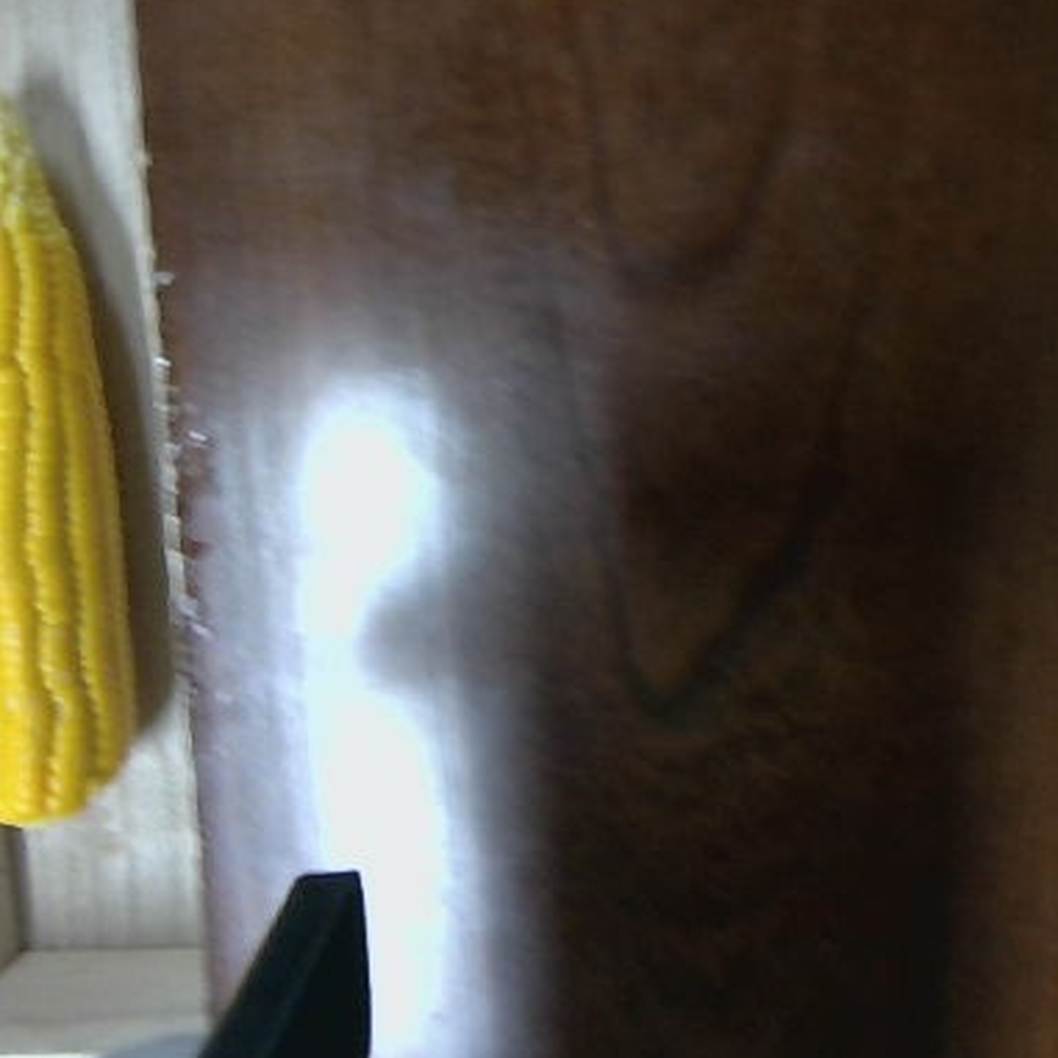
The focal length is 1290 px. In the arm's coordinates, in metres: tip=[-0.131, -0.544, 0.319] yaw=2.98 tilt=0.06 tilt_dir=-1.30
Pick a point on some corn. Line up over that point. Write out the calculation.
Corn: pixel (20, 692)
Where the gripper would land: (727, 678)
Error right in the picture ≈ -0.175 m
Error up in the picture ≈ -0.012 m
Picture right, in the arm's axes = (cos(yaw), sin(yaw)) = (cos(2.98), sin(2.98)) = (-0.987, 0.161)
Picture up, in the arm's axes = (-sin(yaw), cos(yaw)) = (-0.161, -0.987)
Move = error right × picture right + error up × picture up = -0.175 × (-0.987, 0.161) + (-0.012) × (-0.161, -0.987) = (0.175, -0.016) m
Target = tip + move = (-0.131, -0.544) + (0.175, -0.016) = (0.044, -0.560) m
Distance to move = √(0.175² + (-0.016)²) = 0.176 m
Lined up already (within 0.02 m)? 0.176 ≥ 0.02, so no
